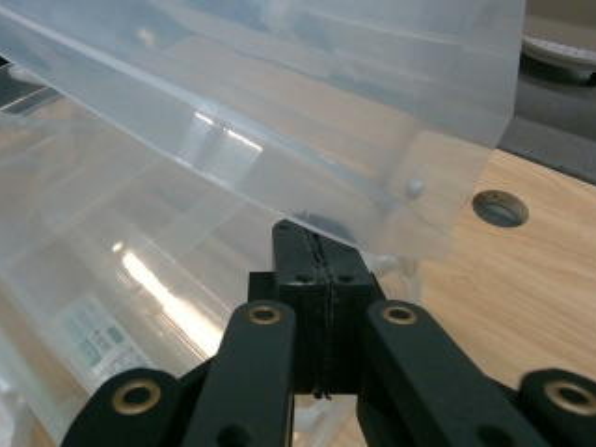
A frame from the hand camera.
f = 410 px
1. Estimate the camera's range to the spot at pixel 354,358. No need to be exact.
It's 9 cm away.
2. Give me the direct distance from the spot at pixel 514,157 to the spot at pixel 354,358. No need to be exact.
Straight line: 44 cm.
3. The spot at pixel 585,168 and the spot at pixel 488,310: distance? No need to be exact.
Just about 126 cm.
